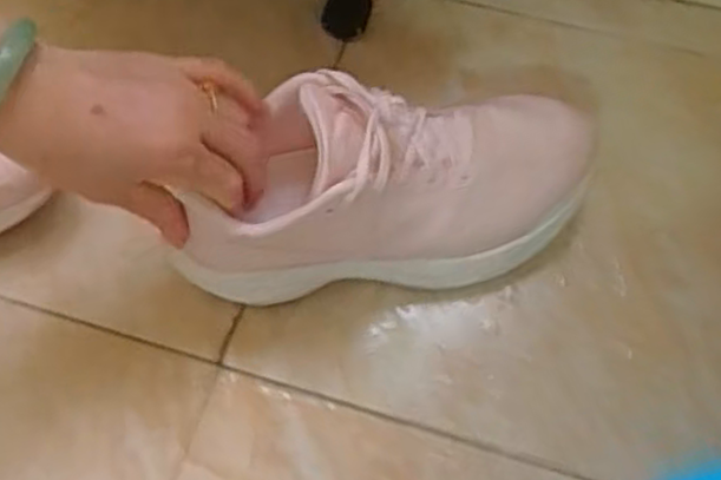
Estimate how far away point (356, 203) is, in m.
0.435
